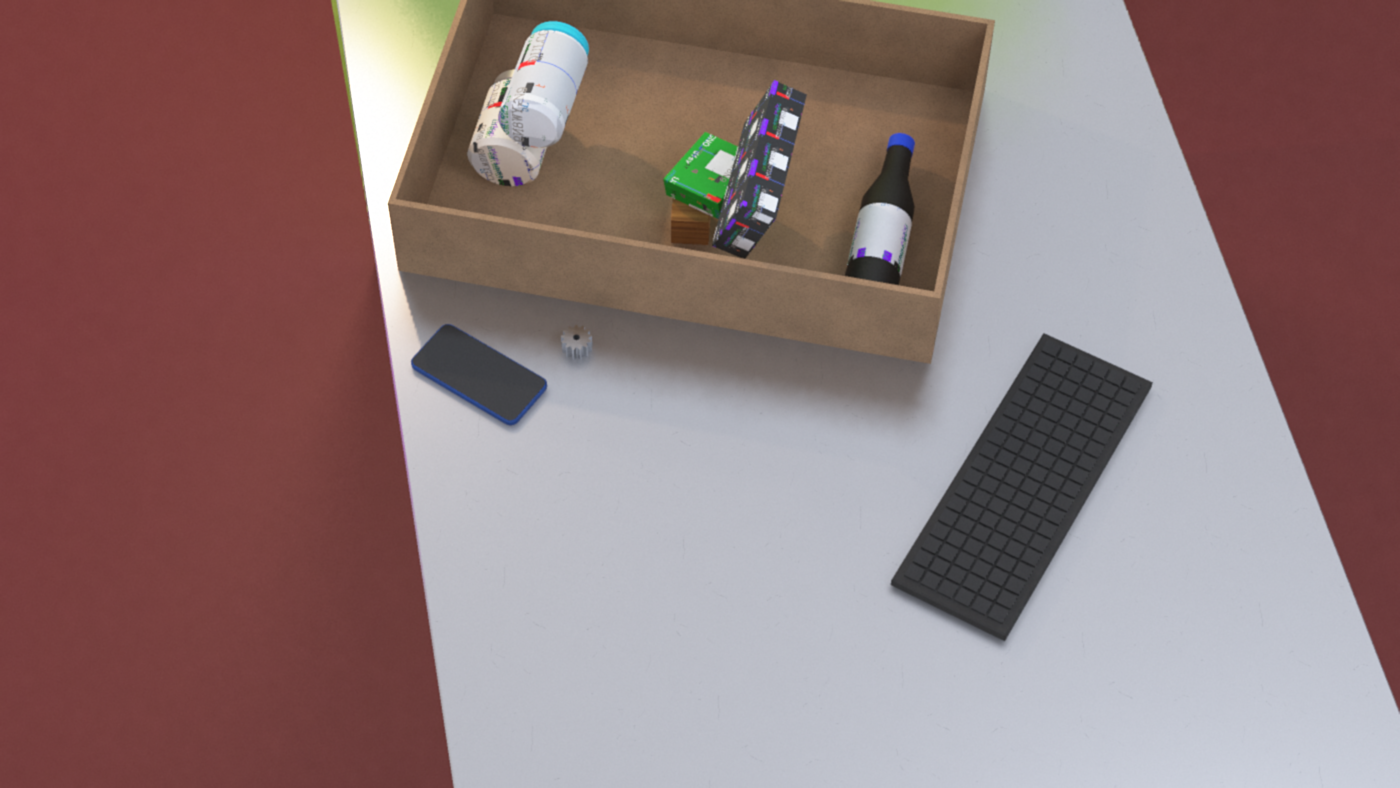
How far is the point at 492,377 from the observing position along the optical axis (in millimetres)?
2679

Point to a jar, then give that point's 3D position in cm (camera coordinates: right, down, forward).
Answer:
[544, 85], at (-17.0, -33.7, 272.0)

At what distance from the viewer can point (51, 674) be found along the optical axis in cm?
339.0

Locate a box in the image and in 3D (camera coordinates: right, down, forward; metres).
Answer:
(759,170), at (0.063, -0.236, 2.632)

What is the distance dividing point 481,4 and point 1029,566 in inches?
37.05

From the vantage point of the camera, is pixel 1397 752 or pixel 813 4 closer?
pixel 1397 752

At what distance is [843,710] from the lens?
246.6 cm

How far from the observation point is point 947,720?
96.85 inches

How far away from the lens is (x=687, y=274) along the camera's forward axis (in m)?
2.66

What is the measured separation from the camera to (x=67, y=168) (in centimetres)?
388.7

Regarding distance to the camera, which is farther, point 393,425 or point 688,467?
point 393,425

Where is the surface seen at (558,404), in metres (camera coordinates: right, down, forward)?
(-0.152, 0.011, 2.669)

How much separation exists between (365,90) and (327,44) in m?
1.16

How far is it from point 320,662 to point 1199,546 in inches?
52.84

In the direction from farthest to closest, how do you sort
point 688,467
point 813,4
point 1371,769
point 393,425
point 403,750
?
point 393,425 → point 403,750 → point 813,4 → point 688,467 → point 1371,769

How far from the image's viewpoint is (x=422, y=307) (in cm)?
274.1

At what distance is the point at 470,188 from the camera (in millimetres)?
2831

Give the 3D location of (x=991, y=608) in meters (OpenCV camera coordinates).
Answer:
(0.295, 0.217, 2.515)

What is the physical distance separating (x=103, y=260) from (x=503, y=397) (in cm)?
133.7
